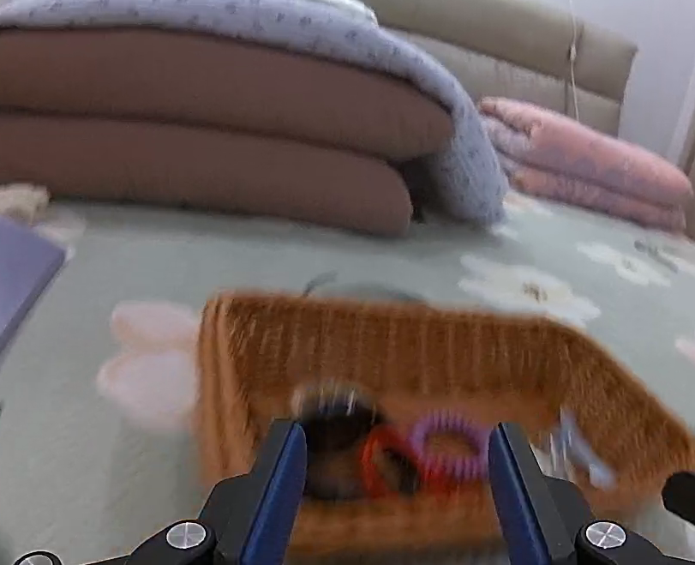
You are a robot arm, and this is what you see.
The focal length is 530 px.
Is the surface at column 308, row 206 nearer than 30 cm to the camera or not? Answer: No.
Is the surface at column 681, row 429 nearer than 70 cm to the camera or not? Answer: Yes.
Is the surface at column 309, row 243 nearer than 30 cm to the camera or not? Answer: No.
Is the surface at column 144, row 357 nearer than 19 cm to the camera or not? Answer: No.
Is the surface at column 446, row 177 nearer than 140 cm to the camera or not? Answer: Yes.
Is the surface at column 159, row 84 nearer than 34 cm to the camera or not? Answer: No.
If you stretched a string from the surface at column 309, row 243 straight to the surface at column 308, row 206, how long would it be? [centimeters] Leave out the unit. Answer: 6.2
